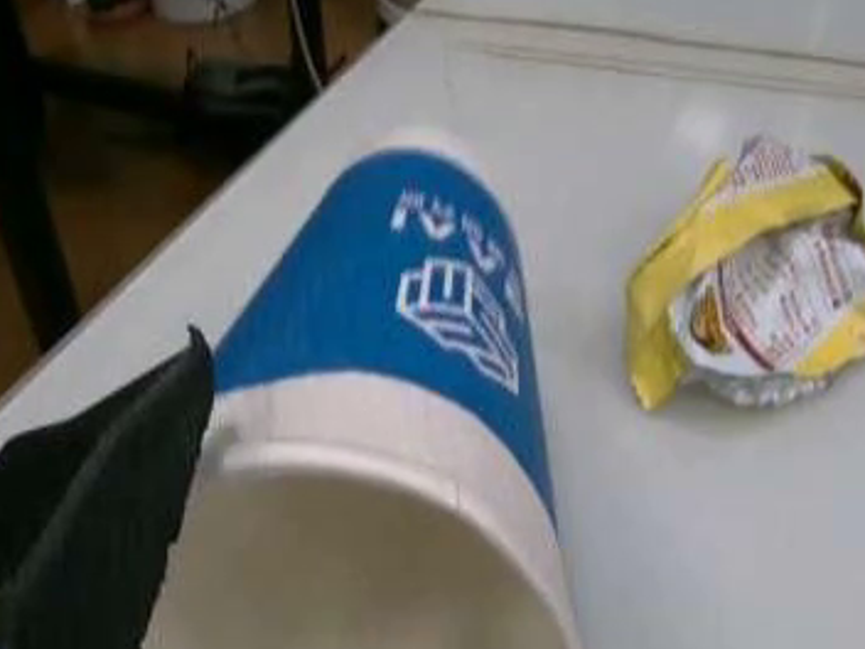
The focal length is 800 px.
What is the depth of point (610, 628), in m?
0.195
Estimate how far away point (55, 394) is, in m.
0.252
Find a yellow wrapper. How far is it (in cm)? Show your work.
Position in the image: (765, 288)
Edges: (667, 229), (847, 362)
Apparent size = √((847 − 667)² + (362 − 229)²) = 224 px
Real size ≈ 6.5 cm
Distance from the camera = focal length × real size ÷ apparent size = 800 × 6.5 ÷ 224 = 23.2 cm
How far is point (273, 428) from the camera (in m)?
0.124
